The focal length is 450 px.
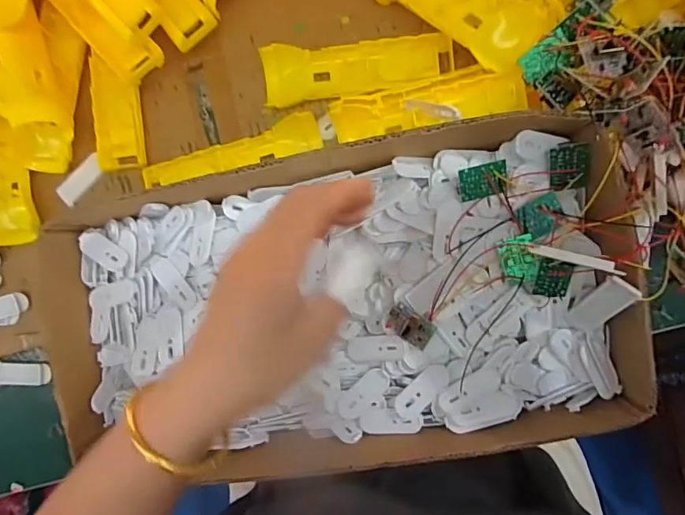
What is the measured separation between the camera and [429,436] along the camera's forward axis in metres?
0.341

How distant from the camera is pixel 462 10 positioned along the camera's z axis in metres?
0.357

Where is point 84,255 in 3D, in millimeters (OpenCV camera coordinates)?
(-219, -2, 379)

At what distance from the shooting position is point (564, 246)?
0.342m

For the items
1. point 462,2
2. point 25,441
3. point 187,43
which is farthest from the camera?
point 25,441

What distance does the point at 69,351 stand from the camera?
36.2 cm

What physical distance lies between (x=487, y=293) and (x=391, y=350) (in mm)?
88

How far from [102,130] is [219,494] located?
15.48 inches

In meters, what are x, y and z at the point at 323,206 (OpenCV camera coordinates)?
(-0.010, -0.025, 0.222)

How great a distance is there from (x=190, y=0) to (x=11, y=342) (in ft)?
1.212

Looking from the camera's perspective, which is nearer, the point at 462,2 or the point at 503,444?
the point at 503,444

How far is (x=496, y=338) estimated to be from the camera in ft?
1.138

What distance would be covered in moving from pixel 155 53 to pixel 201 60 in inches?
1.78

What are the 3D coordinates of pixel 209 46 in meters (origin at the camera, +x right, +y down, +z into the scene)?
(-0.127, -0.200, 0.426)

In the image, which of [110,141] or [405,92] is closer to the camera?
[405,92]

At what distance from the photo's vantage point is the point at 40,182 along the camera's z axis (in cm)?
43.1

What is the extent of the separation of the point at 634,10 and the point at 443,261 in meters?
0.254

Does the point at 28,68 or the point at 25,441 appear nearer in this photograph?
the point at 28,68

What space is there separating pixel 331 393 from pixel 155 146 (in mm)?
282

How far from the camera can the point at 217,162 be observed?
1.335 feet

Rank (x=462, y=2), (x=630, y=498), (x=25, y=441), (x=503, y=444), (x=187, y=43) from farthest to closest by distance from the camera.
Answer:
(x=630, y=498), (x=25, y=441), (x=187, y=43), (x=462, y=2), (x=503, y=444)

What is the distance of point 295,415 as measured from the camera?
37.5 cm

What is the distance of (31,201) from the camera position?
16.59 inches
